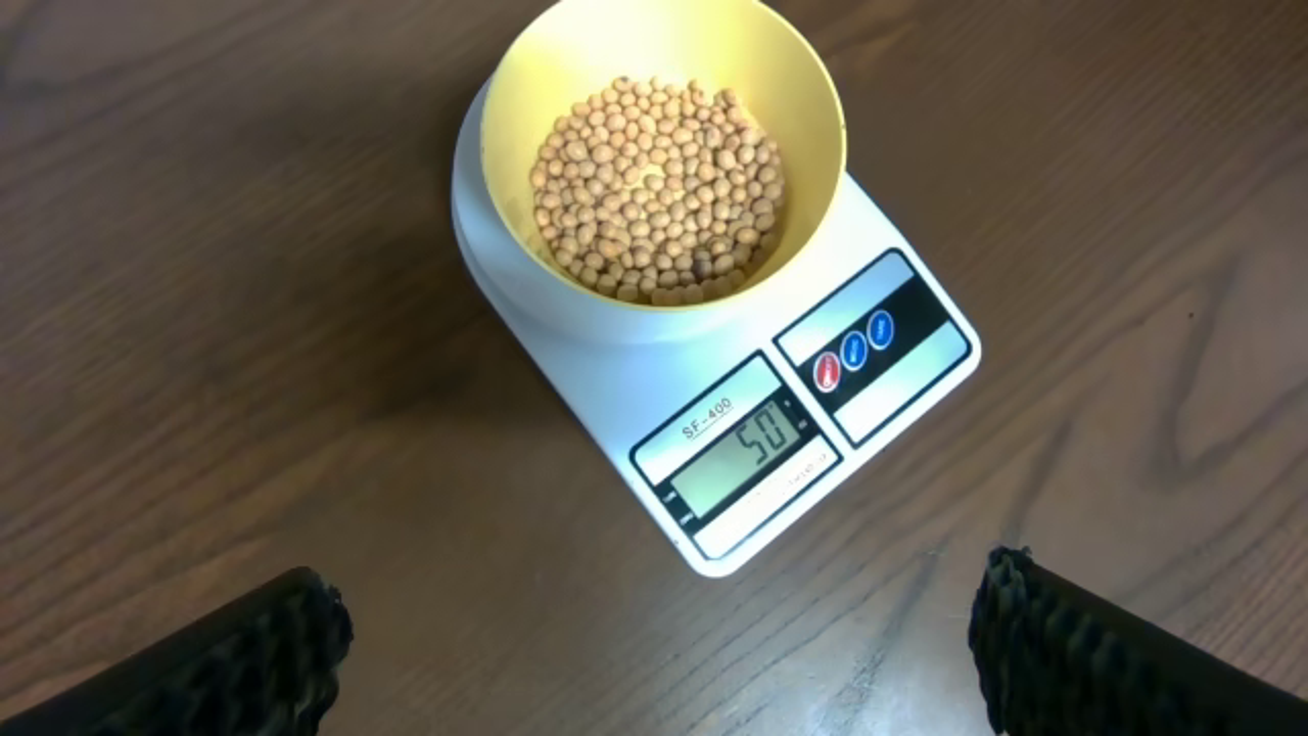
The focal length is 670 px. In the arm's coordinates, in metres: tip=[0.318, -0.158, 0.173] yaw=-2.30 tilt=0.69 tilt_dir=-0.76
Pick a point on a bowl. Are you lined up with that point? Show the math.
Bowl: pixel (804, 86)
Going straight down, the gripper lands at: (643, 555)
Offset right in the image ≈ 0.053 m
Offset up in the image ≈ 0.161 m
Image right, in the arm's axes = (cos(yaw), sin(yaw)) = (cos(-2.30), sin(-2.30)) = (-0.666, -0.746)
Image up, in the arm's axes = (-sin(yaw), cos(yaw)) = (0.746, -0.666)
Move = offset right · image right + offset up · image up = 0.053 · (-0.666, -0.746) + 0.161 · (0.746, -0.666) = (0.085, -0.147) m
New position = tip + move = (0.318, -0.158) + (0.085, -0.147) = (0.403, -0.305) m
Distance to move = √(0.085² + (-0.147)²) = 0.170 m
Lined up (within 0.02 m)? 0.170 ≥ 0.02, so no
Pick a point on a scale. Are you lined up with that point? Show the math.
Scale: pixel (612, 385)
Going straight down, the gripper lands at: (643, 555)
Offset right in the image ≈ -0.013 m
Offset up in the image ≈ 0.064 m
Image right, in the arm's axes = (cos(yaw), sin(yaw)) = (cos(-2.30), sin(-2.30)) = (-0.666, -0.746)
Image up, in the arm's axes = (-sin(yaw), cos(yaw)) = (0.746, -0.666)
Move = offset right · image right + offset up · image up = -0.013 · (-0.666, -0.746) + 0.064 · (0.746, -0.666) = (0.056, -0.033) m
New position = tip + move = (0.318, -0.158) + (0.056, -0.033) = (0.374, -0.191) m
Distance to move = √(0.056² + (-0.033)²) = 0.065 m
Lined up (within 0.02 m)? 0.065 ≥ 0.02, so no
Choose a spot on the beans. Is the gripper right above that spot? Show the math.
Beans: pixel (655, 185)
Going straight down, the gripper lands at: (643, 555)
Offset right in the image ≈ 0.002 m
Offset up in the image ≈ 0.137 m
Image right, in the arm's axes = (cos(yaw), sin(yaw)) = (cos(-2.30), sin(-2.30)) = (-0.666, -0.746)
Image up, in the arm's axes = (-sin(yaw), cos(yaw)) = (0.746, -0.666)
Move = offset right · image right + offset up · image up = 0.002 · (-0.666, -0.746) + 0.137 · (0.746, -0.666) = (0.101, -0.093) m
New position = tip + move = (0.318, -0.158) + (0.101, -0.093) = (0.419, -0.251) m
Distance to move = √(0.101² + (-0.093)²) = 0.137 m
Lined up (within 0.02 m)? 0.137 ≥ 0.02, so no
